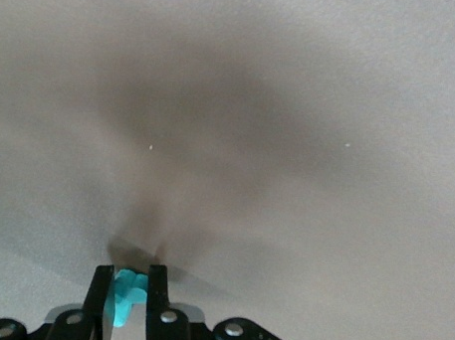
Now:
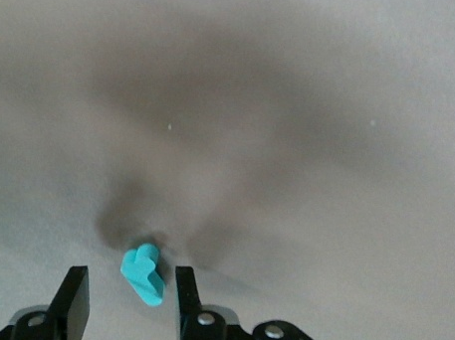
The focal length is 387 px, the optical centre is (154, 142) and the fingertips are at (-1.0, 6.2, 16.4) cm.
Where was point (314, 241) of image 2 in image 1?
[291, 250]
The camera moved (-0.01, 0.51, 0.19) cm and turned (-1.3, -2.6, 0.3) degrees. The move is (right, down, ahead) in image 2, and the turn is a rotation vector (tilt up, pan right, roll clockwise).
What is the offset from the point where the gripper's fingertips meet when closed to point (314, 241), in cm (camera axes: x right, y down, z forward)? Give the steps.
Same point in image 1: (291, 250)
Lens distortion: small
Corrected for the turn = (291, 250) rotated by (1.3, 2.6, -0.3) degrees = (311, 242)
Disparity in x = 311 − 314 = -3 px, too small to triangulate
Depth ≈ 14.5 cm
Right of the camera = (x − centre x) × depth ÷ focal length = (314 − 154) × 14.5 ÷ 387 = 6.0 cm
Down from the camera = (y − centre y) × depth ÷ focal length = (241 − 142) × 14.5 ÷ 387 = 3.7 cm
From the fingertips = (right, down, depth) − fingertips = (6.0, 3.7, 14.5) − (-1.0, 6.2, 16.4) = (7.0, -2.5, -1.9) cm
Is that point where the fingertips would close? no
